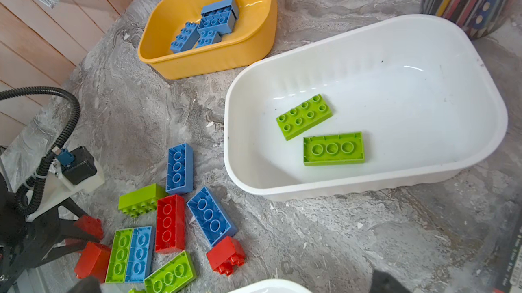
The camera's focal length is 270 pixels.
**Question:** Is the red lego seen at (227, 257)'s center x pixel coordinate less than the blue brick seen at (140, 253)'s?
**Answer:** no

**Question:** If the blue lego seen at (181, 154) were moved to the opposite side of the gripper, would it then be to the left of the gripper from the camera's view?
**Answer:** no

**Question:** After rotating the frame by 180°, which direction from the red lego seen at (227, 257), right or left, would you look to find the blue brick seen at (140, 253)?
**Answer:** right

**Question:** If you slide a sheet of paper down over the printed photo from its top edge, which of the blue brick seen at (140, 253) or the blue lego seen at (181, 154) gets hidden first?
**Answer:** the blue lego

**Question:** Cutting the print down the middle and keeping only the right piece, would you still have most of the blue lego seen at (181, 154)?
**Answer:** no

